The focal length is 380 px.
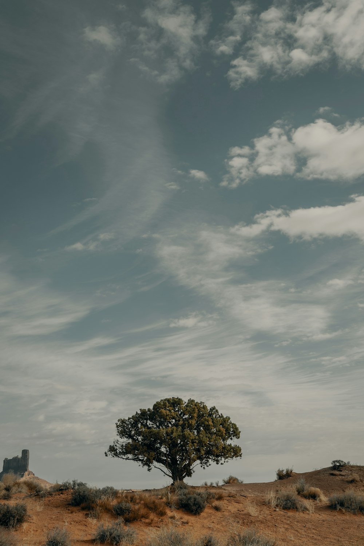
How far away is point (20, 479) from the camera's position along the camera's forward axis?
86.1 ft

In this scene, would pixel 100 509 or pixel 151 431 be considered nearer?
pixel 100 509

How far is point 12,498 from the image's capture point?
2109 cm

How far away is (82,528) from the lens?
16.7 m

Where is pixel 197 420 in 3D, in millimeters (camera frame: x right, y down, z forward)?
(1415, 13830, 36031)

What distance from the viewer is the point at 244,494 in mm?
26641

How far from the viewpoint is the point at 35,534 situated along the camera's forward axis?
51.6 ft

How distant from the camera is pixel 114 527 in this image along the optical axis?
617 inches

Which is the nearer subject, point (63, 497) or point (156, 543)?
point (156, 543)

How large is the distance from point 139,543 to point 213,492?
11.5 metres

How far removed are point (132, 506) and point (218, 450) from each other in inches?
673

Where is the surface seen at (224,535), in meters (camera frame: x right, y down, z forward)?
(1.89, 11.78, 17.27)

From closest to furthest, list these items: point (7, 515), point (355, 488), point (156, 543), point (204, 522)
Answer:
1. point (156, 543)
2. point (7, 515)
3. point (204, 522)
4. point (355, 488)

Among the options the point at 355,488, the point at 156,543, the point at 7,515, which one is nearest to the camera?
the point at 156,543

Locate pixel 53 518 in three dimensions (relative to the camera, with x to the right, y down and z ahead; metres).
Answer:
(-5.96, 11.36, 17.80)

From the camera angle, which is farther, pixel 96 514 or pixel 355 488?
pixel 355 488

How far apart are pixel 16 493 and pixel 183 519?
10.1 m

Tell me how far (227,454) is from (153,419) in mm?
7439

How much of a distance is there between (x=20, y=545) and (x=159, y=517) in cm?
730

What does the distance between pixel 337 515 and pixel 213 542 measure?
12673 millimetres

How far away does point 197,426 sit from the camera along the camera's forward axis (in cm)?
3553

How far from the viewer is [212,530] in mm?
18141

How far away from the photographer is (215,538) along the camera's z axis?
14820 mm
